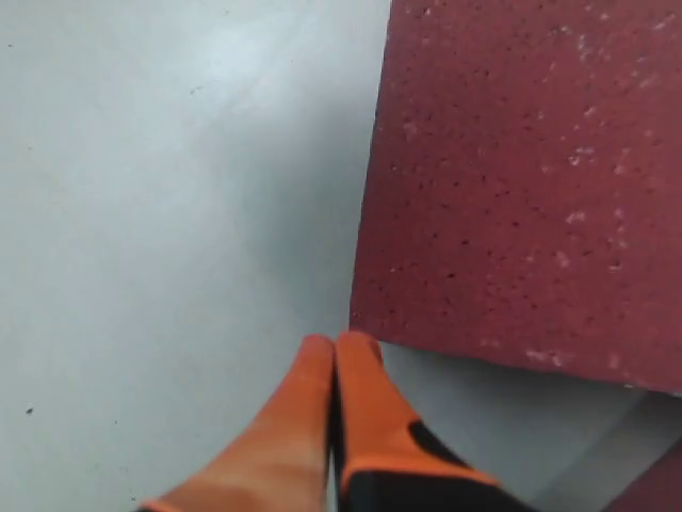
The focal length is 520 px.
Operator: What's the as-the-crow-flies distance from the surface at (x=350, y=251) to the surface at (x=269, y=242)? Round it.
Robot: around 4 centimetres
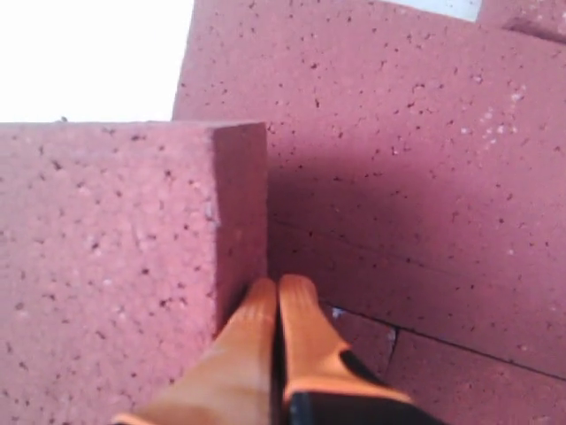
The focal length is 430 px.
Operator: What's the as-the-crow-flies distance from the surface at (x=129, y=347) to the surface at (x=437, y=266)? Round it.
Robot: around 12 centimetres
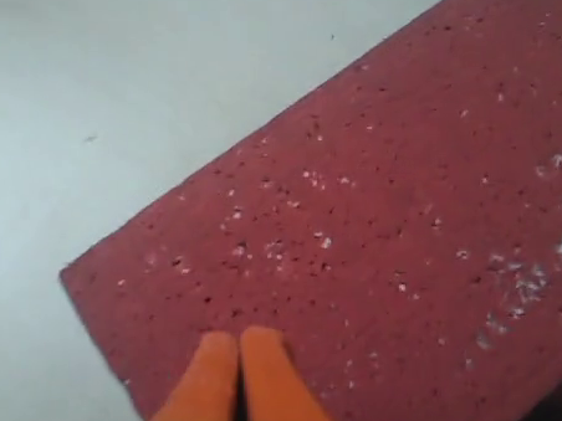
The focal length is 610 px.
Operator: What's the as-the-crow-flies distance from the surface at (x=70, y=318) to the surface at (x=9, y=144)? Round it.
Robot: around 10 centimetres
